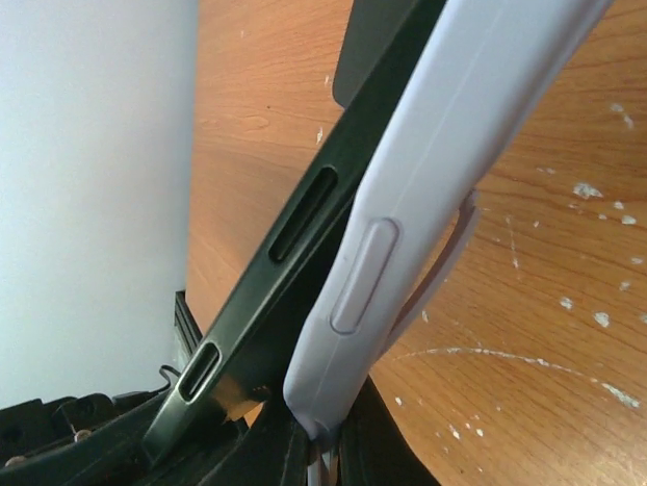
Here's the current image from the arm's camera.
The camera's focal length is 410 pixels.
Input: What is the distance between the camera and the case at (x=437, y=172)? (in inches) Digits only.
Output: 2.0
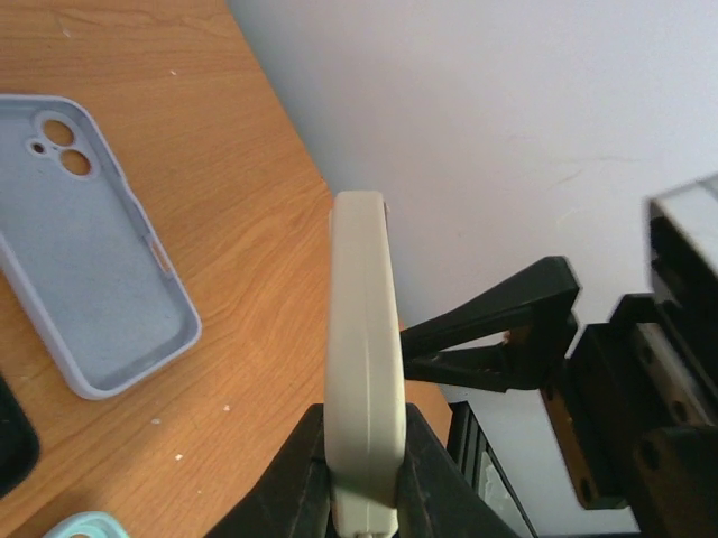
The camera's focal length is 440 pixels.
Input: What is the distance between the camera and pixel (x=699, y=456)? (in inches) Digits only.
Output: 4.3
